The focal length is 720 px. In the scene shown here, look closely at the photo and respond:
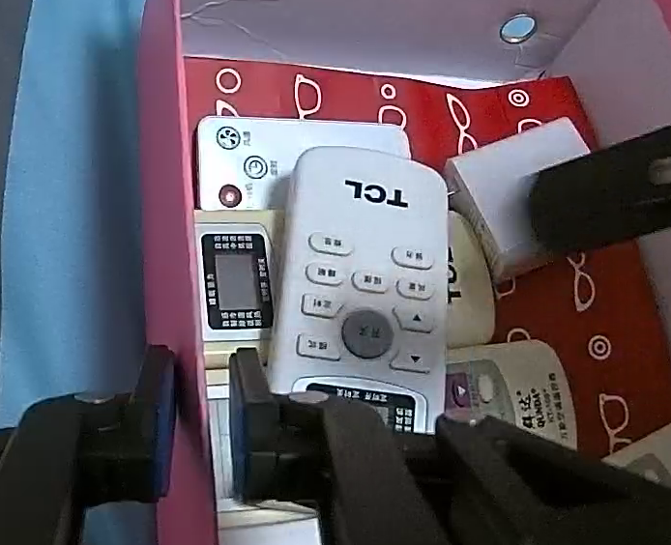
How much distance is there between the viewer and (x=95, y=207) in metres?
0.25

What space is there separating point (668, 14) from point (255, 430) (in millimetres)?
252

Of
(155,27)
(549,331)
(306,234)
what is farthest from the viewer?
(549,331)

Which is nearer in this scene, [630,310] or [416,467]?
[416,467]

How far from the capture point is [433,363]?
8.93 inches

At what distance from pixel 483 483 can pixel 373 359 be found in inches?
5.48

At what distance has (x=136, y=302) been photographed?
0.24 m

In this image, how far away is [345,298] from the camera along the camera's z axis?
227 mm

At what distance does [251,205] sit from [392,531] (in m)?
0.19

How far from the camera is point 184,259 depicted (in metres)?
0.15

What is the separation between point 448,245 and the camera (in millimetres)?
246

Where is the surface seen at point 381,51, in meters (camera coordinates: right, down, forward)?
(0.021, -0.092, 0.296)

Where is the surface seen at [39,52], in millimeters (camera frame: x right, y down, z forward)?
(-123, -92, 276)

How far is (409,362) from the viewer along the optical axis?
0.22m

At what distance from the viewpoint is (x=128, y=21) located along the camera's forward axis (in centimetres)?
29.6

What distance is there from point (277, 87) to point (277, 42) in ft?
0.07

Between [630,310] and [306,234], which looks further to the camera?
[630,310]

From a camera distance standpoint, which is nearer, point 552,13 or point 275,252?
point 275,252

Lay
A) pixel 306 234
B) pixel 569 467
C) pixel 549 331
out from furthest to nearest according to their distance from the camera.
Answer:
pixel 549 331 > pixel 306 234 > pixel 569 467

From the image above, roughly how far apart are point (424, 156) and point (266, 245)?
85 mm

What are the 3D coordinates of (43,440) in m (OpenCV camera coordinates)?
(-0.036, 0.022, 0.085)

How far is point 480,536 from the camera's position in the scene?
8.0 centimetres

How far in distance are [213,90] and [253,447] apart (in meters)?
0.20
